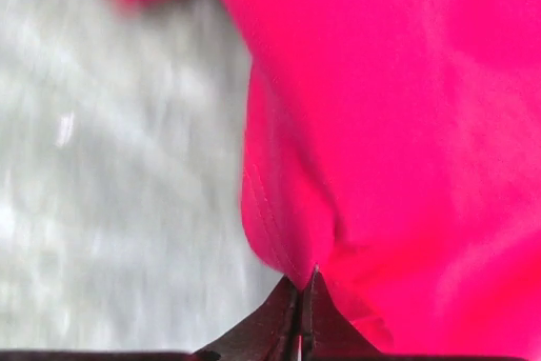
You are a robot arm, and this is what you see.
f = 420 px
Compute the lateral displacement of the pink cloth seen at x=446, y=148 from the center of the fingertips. Just about 5.8 cm right.
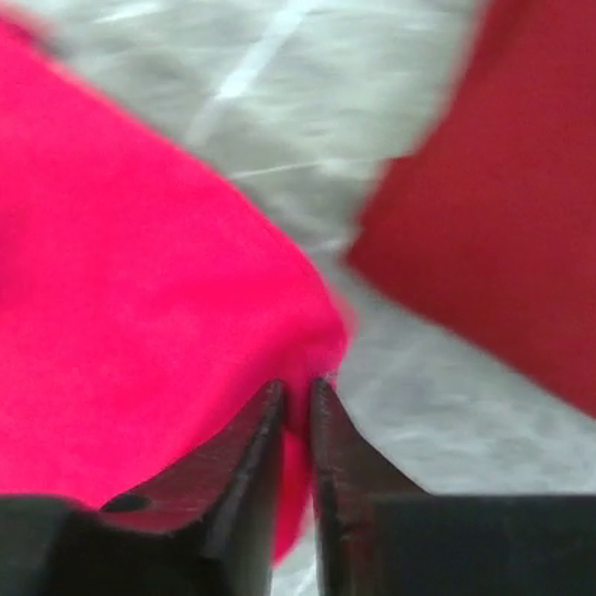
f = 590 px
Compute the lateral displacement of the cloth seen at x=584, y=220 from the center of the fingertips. Just about 9.8 cm right.
